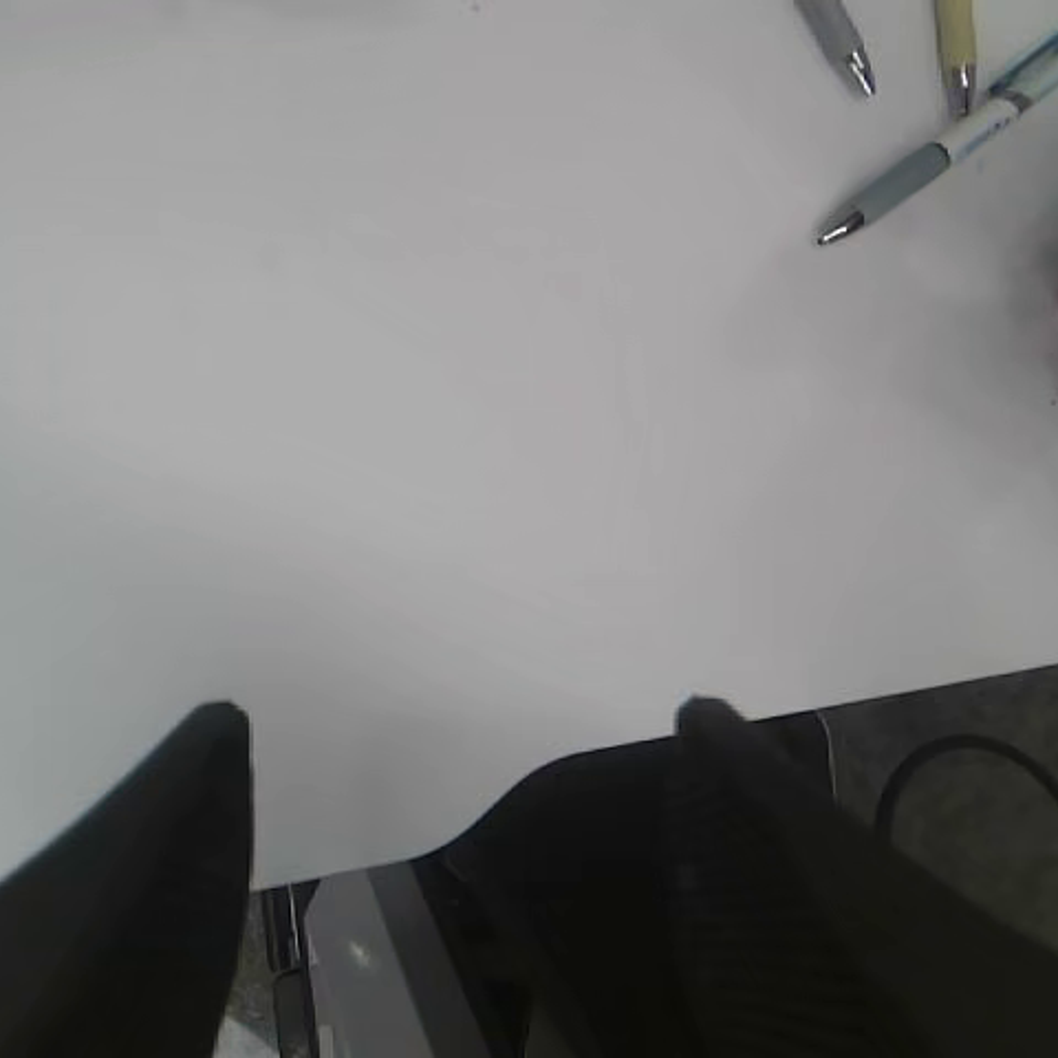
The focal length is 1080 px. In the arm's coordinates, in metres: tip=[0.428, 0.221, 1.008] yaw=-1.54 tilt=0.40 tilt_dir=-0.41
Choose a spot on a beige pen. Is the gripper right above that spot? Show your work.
Beige pen: at (962, 34)
Going straight down, the gripper lands at: (319, 578)
Offset right in the image ≈ 0.226 m
Offset up in the image ≈ 0.195 m
Image right, in the arm's axes = (cos(yaw), sin(yaw)) = (cos(-1.54), sin(-1.54)) = (0.031, -1.000)
Image up, in the arm's axes = (-sin(yaw), cos(yaw)) = (1.000, 0.031)
Move = offset right × image right + offset up × image up = 0.226 × (0.031, -1.000) + 0.195 × (1.000, 0.031) = (0.202, -0.220) m
Target = tip + move = (0.428, 0.221) + (0.202, -0.220) = (0.630, 0.001) m
Length of the move = √(0.202² + (-0.220)²) = 0.299 m
Lined up (within 0.02 m)? 0.299 ≥ 0.02, so no
